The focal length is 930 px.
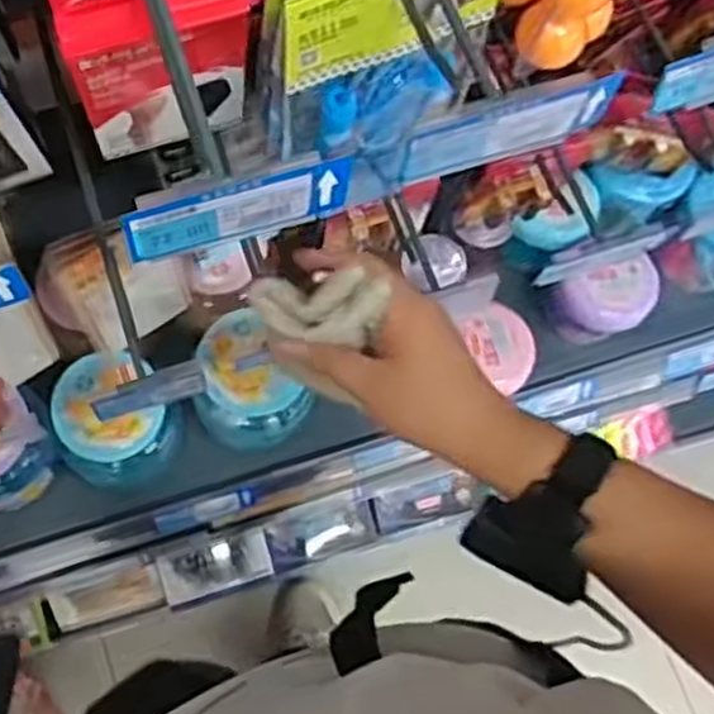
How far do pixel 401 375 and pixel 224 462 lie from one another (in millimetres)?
425

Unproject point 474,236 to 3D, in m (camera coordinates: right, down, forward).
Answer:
(0.098, -0.107, 0.838)

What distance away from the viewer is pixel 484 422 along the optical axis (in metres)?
0.525

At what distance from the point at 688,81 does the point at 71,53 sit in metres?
0.300

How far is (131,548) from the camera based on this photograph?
3.627 feet

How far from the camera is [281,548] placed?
1.308 metres

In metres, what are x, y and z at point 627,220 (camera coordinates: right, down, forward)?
(0.240, -0.127, 0.898)

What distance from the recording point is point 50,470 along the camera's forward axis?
0.804 m

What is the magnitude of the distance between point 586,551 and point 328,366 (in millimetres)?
167

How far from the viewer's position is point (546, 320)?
92.8cm

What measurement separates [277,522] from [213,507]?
42.9 centimetres

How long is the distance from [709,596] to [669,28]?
529mm

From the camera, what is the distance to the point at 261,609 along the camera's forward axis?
141.9 centimetres

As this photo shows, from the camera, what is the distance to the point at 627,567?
501mm

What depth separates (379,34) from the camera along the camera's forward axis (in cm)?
50.2

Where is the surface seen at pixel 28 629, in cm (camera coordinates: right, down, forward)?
(-44.5, 36.8, 121.8)

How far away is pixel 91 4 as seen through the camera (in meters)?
0.453
